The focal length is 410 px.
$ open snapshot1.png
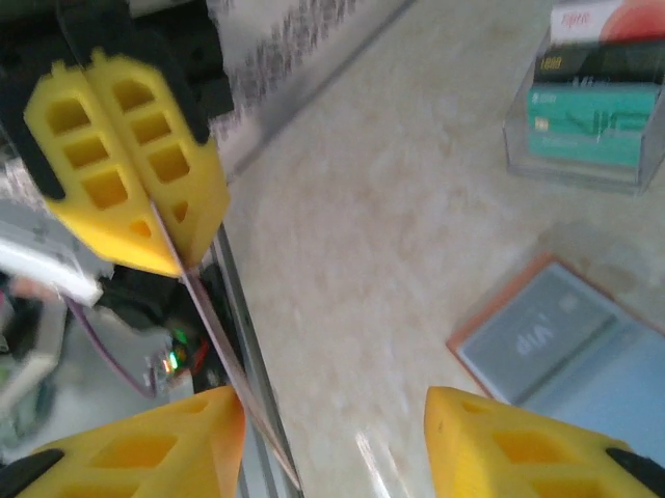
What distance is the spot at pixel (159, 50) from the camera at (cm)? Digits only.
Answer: 12.4
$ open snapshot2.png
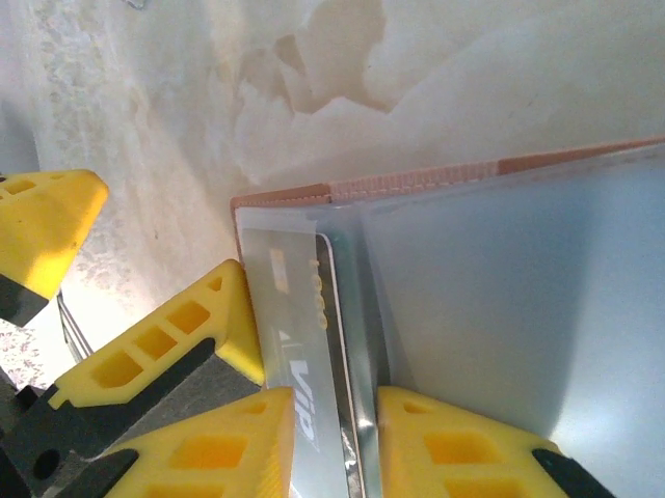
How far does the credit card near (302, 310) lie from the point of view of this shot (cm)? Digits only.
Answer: 9.8
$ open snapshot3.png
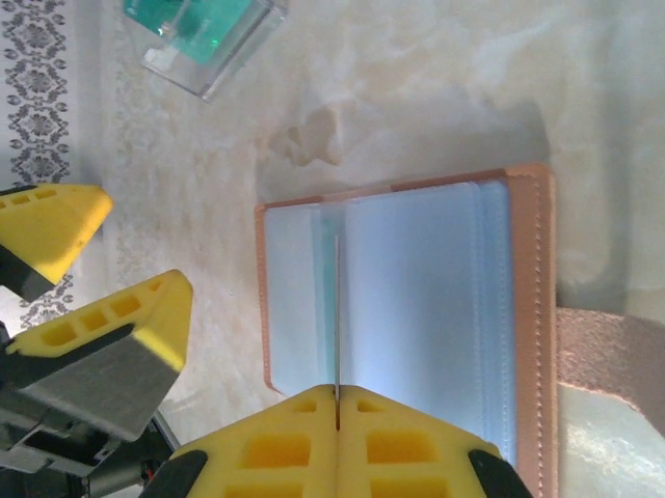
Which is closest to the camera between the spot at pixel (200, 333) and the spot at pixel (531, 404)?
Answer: spot at pixel (531, 404)
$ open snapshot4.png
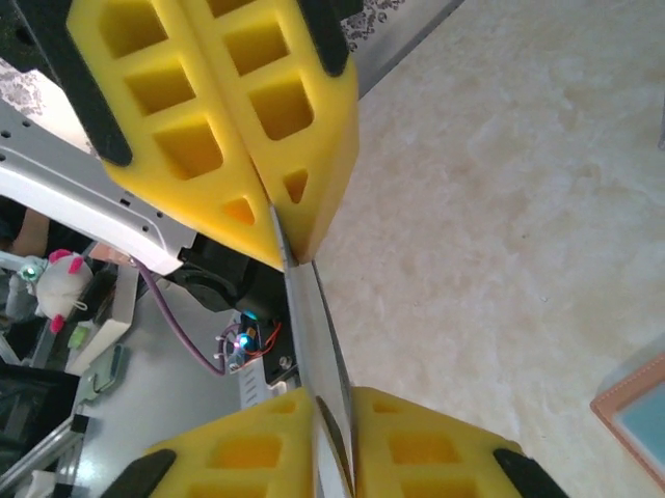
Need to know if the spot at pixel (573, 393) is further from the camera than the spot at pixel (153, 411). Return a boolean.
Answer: false
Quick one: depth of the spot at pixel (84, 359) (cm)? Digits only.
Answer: 77.1
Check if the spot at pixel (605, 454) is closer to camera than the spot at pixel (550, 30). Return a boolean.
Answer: true
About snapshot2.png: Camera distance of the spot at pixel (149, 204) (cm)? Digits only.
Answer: 21.8
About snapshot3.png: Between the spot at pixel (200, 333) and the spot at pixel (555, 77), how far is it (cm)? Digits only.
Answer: 29.3
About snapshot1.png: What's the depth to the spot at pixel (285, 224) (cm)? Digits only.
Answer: 53.3
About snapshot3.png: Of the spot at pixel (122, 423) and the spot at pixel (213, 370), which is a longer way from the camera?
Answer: spot at pixel (213, 370)
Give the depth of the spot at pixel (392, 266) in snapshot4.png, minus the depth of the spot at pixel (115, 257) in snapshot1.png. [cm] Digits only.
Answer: 28.0
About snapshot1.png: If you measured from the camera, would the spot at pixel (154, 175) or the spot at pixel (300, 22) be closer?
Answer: spot at pixel (154, 175)
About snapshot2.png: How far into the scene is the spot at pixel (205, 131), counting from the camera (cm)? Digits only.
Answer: 15.5
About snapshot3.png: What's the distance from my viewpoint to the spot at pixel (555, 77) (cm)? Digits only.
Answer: 11.1
